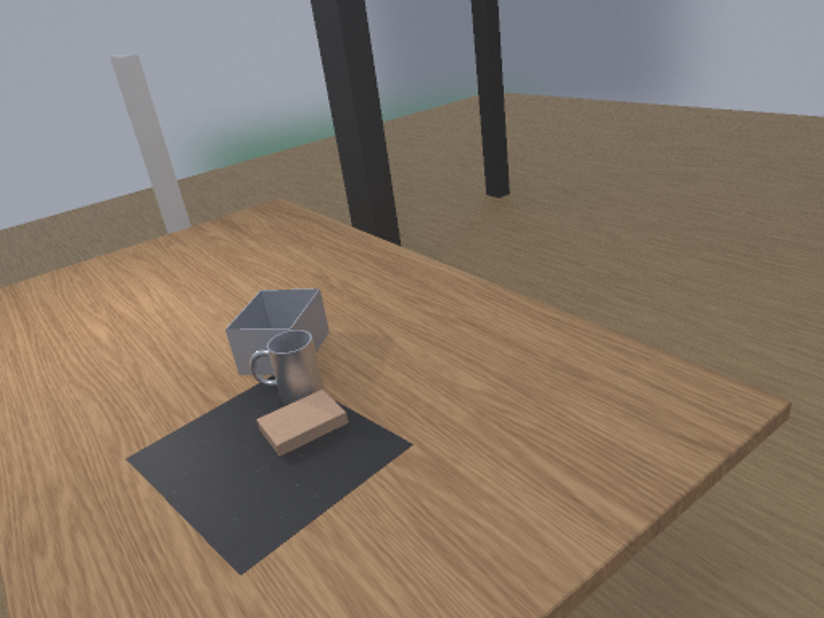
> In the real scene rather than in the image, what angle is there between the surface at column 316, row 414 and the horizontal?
1°
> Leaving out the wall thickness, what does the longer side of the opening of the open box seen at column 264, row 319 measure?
5 in
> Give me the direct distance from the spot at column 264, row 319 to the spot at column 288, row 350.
7 in
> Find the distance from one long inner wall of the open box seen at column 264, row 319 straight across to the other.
4 in
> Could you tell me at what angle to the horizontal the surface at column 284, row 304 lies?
90°
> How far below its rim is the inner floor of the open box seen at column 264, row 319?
3 in
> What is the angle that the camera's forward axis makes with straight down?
62°
